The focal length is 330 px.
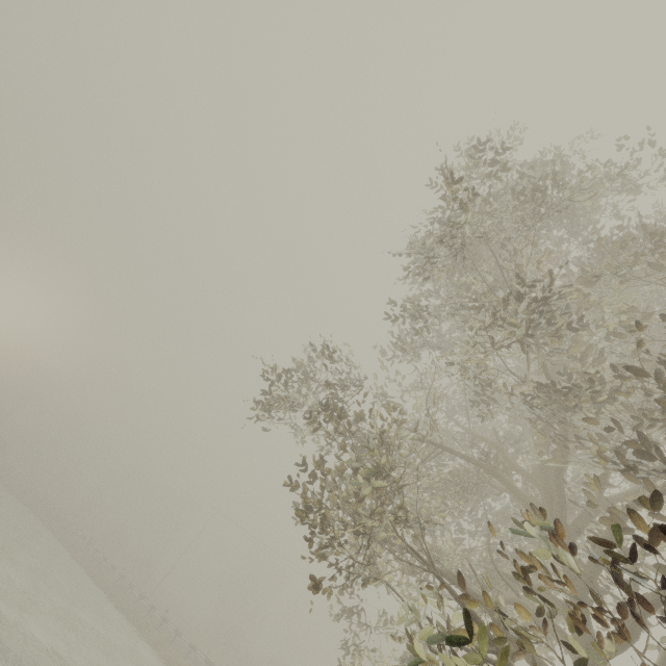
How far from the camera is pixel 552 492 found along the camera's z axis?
7.29 metres

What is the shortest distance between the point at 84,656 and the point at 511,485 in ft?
63.6

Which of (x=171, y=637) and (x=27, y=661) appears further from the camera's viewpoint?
(x=171, y=637)

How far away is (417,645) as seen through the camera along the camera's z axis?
2934 mm

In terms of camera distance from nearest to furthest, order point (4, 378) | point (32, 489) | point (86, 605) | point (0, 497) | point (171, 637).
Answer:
point (86, 605) → point (171, 637) → point (0, 497) → point (32, 489) → point (4, 378)

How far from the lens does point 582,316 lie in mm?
4969

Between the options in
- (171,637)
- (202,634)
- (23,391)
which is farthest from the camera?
(23,391)

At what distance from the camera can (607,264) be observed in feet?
18.8

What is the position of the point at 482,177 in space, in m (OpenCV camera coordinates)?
(2.74, -2.86, 6.11)

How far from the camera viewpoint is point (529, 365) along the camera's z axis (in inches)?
195

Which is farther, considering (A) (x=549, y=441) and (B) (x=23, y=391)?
(B) (x=23, y=391)

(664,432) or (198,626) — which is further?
(198,626)

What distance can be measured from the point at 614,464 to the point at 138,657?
2873cm

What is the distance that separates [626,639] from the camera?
84.7 inches
